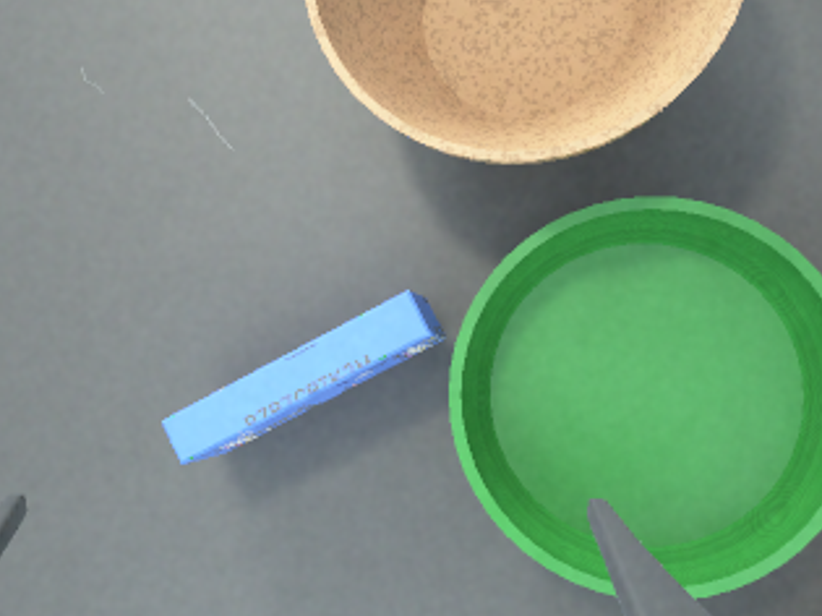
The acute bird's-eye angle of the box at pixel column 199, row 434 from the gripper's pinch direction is 27°.
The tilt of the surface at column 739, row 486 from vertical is 90°.
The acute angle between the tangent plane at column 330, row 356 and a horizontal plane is 0°.
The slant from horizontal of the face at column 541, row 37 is 0°.
